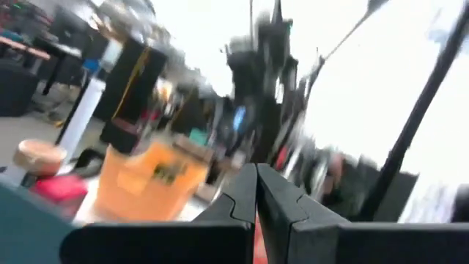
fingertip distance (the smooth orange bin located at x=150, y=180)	38.0 cm
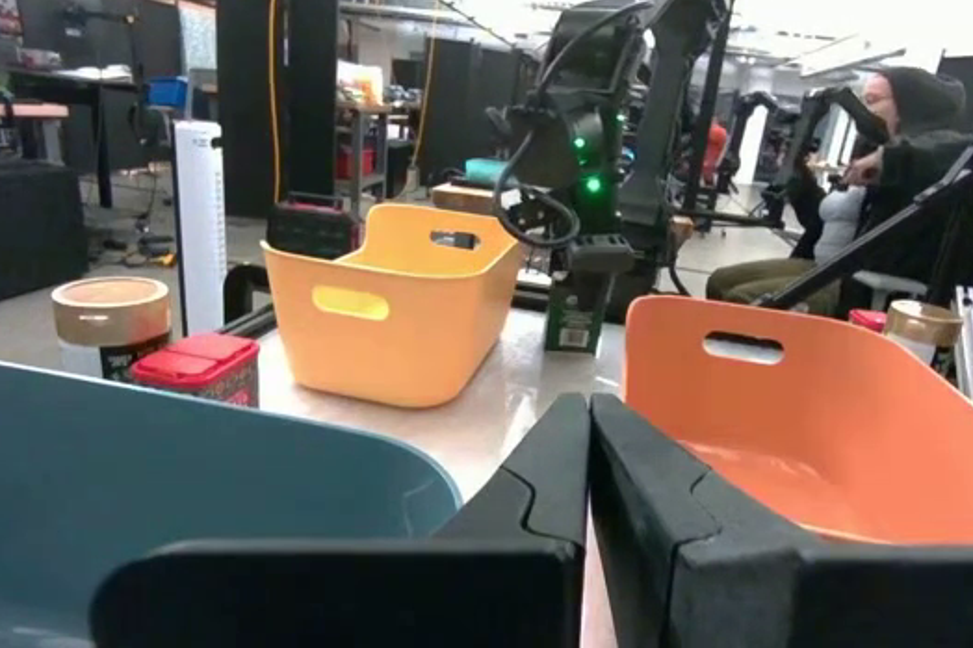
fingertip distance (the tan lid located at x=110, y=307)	34.4 cm
